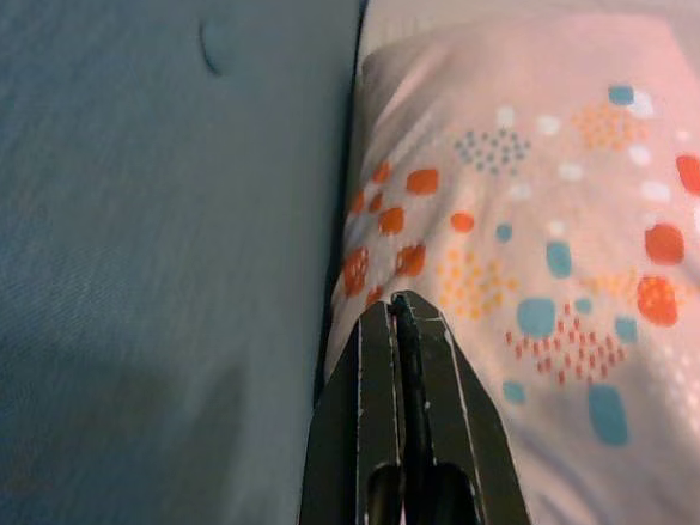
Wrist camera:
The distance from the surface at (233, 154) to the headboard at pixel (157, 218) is 7.4 cm.
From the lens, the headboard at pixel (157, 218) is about 16.6 cm away.
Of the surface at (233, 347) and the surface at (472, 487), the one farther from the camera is the surface at (233, 347).
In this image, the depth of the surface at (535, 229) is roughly 34.5 cm.
